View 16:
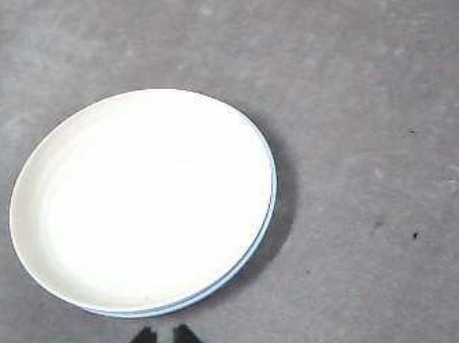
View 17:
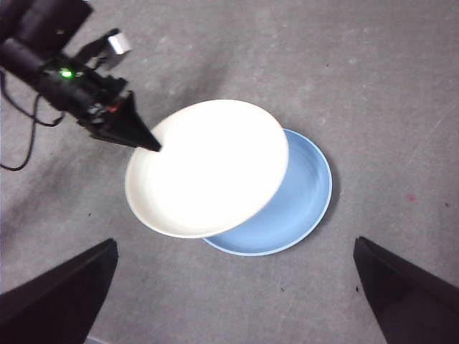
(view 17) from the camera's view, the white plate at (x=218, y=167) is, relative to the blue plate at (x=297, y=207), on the left.
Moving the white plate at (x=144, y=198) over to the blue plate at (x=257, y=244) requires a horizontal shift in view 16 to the right.
